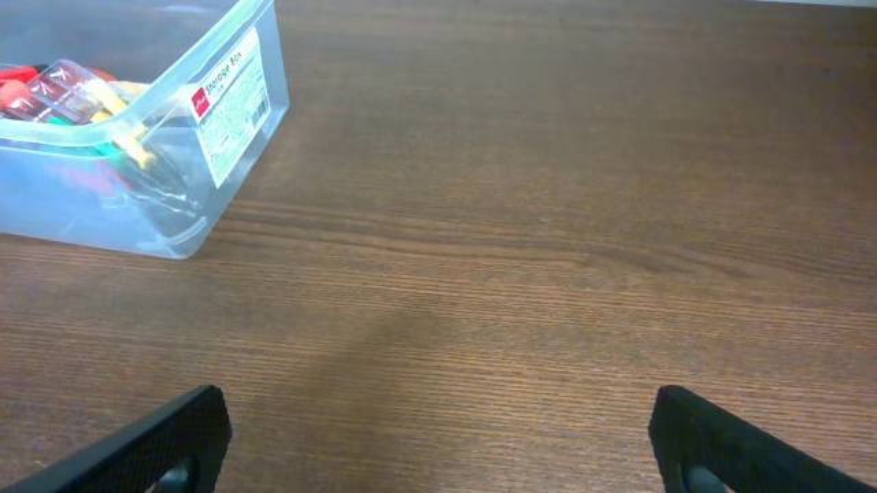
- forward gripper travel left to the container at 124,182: 11 cm.
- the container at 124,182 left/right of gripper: Left.
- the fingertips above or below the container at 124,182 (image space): Below.
